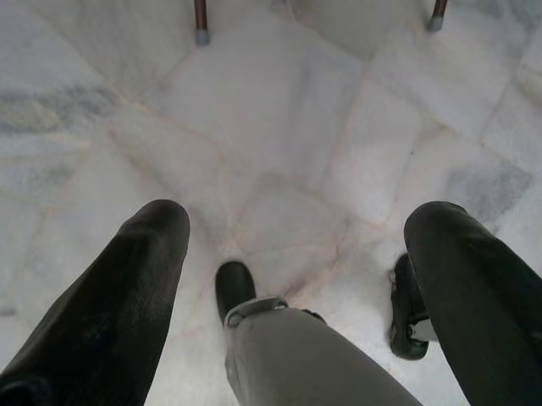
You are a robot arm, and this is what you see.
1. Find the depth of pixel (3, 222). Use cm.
The camera is 56.9cm from pixel (3, 222).
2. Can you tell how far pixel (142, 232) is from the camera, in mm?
The depth is 78mm.
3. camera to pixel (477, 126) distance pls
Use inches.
Its depth is about 26.4in.
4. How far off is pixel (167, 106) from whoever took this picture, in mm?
It's about 607mm away.
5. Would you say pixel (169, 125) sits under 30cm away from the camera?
no
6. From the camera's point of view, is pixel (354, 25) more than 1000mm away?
no
